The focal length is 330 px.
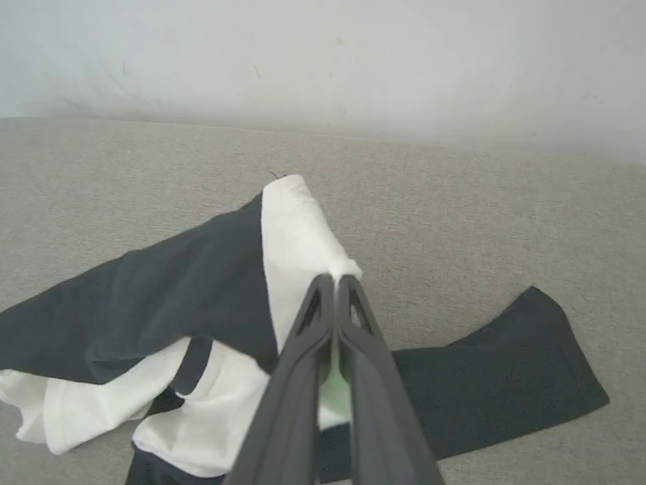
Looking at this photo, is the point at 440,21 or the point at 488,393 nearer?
the point at 488,393

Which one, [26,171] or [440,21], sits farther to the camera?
[26,171]

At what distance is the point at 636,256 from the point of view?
0.292 meters

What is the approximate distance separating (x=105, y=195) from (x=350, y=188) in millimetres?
298

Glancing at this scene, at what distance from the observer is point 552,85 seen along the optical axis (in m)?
0.368

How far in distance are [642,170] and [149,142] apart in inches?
23.33

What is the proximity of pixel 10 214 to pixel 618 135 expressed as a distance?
2.551ft

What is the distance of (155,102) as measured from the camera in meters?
0.552

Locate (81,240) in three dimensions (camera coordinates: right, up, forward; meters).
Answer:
(-0.270, 0.003, 0.375)

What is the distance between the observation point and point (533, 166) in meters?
0.350

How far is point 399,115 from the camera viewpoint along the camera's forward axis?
461 millimetres

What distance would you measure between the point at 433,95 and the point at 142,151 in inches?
15.16

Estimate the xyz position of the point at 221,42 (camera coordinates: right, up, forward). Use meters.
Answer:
(-0.129, 0.255, 0.423)

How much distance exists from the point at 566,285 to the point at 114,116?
0.733 m

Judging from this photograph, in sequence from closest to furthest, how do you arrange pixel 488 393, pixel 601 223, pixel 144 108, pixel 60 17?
pixel 488 393
pixel 601 223
pixel 60 17
pixel 144 108

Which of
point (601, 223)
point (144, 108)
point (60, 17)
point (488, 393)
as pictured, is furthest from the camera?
point (144, 108)

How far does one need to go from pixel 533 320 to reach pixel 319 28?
0.376m

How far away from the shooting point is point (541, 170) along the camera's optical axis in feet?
1.136

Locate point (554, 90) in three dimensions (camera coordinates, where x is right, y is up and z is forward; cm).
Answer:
(27.3, 17.9, 37.3)

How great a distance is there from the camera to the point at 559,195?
329 millimetres

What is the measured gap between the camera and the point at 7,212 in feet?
1.371

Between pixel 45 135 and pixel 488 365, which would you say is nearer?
pixel 488 365

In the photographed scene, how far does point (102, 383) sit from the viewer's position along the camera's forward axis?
0.729 ft
